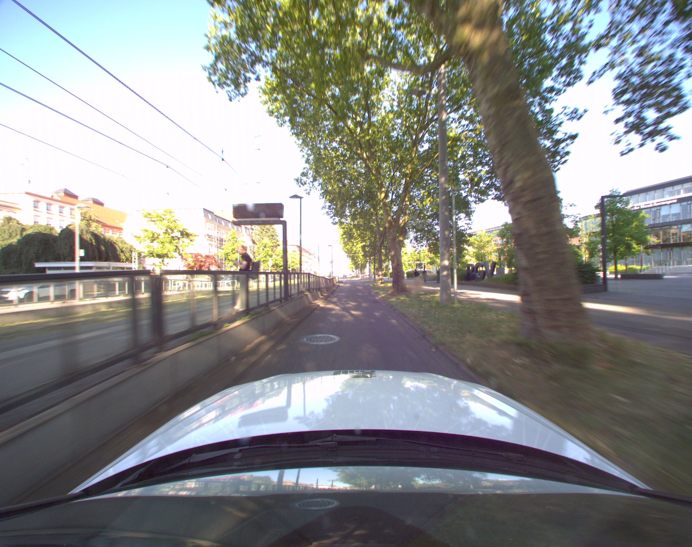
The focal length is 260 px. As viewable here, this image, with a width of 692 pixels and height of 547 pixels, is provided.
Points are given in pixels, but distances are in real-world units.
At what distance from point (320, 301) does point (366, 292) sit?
791 centimetres

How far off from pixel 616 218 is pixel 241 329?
3033cm

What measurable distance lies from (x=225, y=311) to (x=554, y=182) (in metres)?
5.67

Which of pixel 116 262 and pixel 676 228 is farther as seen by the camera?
pixel 676 228

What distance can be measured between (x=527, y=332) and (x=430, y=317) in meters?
3.87

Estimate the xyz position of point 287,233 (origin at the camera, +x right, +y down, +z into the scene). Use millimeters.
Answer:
(-2173, -1290, 8849)

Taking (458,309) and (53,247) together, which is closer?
(458,309)

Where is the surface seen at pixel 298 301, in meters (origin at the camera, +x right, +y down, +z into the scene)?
(-1.98, 1.10, 9.86)

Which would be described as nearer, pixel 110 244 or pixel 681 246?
pixel 110 244

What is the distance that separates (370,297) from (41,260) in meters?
41.8

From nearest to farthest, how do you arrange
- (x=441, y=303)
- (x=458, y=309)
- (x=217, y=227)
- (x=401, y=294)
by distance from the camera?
1. (x=458, y=309)
2. (x=441, y=303)
3. (x=401, y=294)
4. (x=217, y=227)

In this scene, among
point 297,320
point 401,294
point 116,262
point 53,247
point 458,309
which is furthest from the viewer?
point 116,262

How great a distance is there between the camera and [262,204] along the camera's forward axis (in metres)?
8.53

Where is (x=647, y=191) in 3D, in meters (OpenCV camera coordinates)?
(60.71, -16.15, 53.02)

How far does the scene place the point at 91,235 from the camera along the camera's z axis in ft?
113

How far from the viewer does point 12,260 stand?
3136cm

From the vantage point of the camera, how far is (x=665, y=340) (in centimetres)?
441

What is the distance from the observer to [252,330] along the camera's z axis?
5.34 metres

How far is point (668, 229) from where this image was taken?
4851 centimetres

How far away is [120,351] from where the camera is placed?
248 centimetres

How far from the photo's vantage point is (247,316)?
5.33 metres

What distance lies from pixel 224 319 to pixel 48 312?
9.89 m

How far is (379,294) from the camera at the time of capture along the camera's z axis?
1796cm
